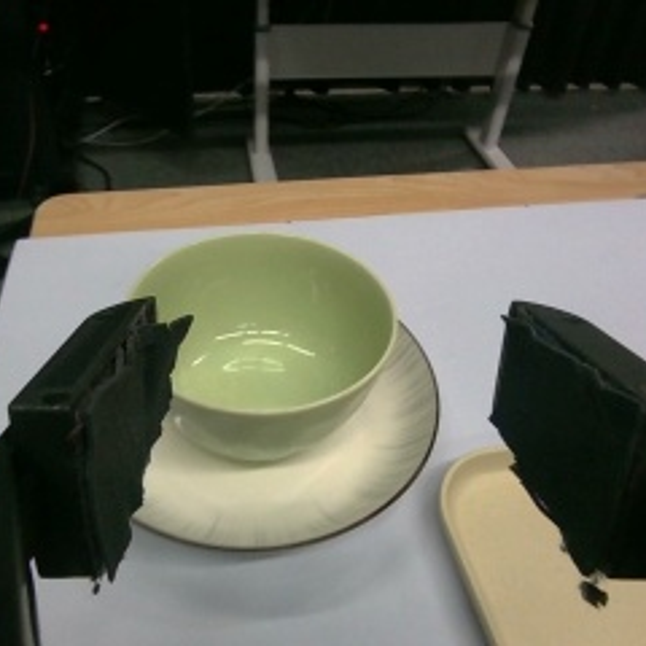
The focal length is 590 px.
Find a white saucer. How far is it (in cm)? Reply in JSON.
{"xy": [224, 504], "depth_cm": 26.4}
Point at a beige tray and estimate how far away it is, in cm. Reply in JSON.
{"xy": [520, 574], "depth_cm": 24.8}
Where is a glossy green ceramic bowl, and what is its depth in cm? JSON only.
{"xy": [283, 353], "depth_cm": 32.2}
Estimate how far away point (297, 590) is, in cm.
24.3
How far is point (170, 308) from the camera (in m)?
0.294
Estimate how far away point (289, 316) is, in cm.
31.9
